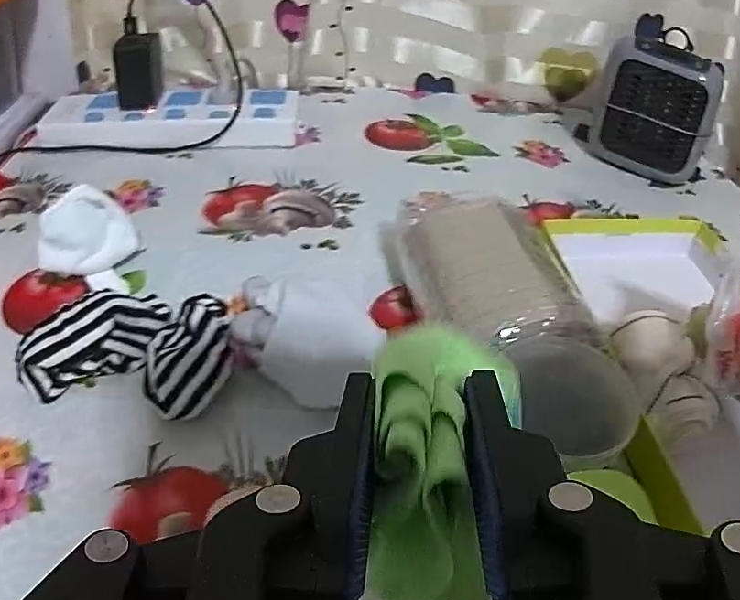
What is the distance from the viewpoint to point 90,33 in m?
0.53

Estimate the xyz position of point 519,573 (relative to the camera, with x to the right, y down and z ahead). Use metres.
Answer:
(0.020, 0.038, 0.069)

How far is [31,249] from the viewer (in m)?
0.36

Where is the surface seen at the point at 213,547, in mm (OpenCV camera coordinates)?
(-22, 35, 72)

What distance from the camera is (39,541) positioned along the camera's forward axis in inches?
8.37

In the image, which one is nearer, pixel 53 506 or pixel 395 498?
pixel 395 498

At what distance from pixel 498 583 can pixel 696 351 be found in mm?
240

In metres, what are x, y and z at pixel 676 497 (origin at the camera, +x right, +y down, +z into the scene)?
(0.138, 0.095, 0.222)

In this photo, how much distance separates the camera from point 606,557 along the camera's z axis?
0.07 m

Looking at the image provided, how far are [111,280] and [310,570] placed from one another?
308mm

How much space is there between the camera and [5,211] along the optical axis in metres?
0.39

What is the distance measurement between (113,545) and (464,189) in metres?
0.42

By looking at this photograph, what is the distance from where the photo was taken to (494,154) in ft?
1.68

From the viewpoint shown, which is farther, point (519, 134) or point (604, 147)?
point (519, 134)

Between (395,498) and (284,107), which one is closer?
(395,498)

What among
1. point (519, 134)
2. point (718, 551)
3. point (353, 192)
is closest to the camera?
point (718, 551)

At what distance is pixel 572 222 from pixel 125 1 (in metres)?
0.51

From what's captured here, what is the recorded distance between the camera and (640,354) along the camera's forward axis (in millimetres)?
270

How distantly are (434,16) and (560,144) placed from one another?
18.8 cm

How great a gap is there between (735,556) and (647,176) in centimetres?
52.4

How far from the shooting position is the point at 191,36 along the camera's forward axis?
529mm

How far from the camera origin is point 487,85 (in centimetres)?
59.6

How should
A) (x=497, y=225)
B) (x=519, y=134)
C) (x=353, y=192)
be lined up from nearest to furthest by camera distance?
(x=497, y=225) < (x=353, y=192) < (x=519, y=134)
